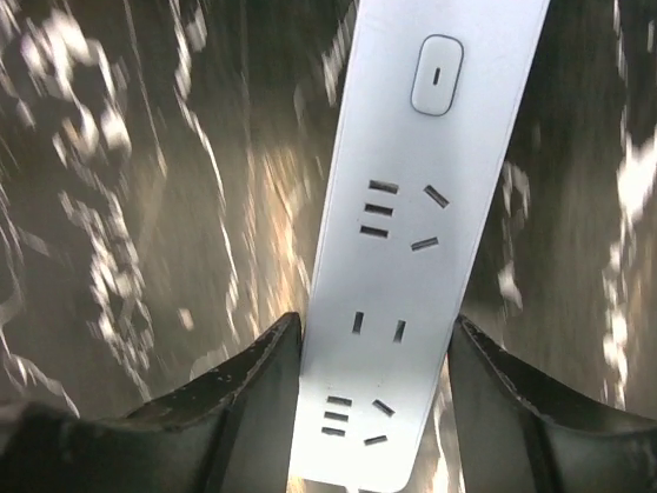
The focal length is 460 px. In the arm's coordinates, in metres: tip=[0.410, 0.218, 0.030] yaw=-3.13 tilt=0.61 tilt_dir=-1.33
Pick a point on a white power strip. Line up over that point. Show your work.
White power strip: at (445, 45)
Spot straight below the gripper: (375, 325)
Gap right in the picture ≈ 0.021 m
Gap up in the picture ≈ 0.079 m
Picture right, in the arm's axes = (cos(yaw), sin(yaw)) = (cos(-3.13), sin(-3.13)) = (-1.000, -0.012)
Picture up, in the arm's axes = (-sin(yaw), cos(yaw)) = (0.012, -1.000)
Move = gap right * picture right + gap up * picture up = 0.021 * (-1.000, -0.012) + 0.079 * (0.012, -1.000) = (-0.020, -0.079) m
New position = tip + move = (0.410, 0.218) + (-0.020, -0.079) = (0.390, 0.139) m
Distance to move = sqrt((-0.020)^2 + (-0.079)^2) = 0.081 m
Lined up before moving (within 0.02 m)? 0.081 >= 0.02, so no
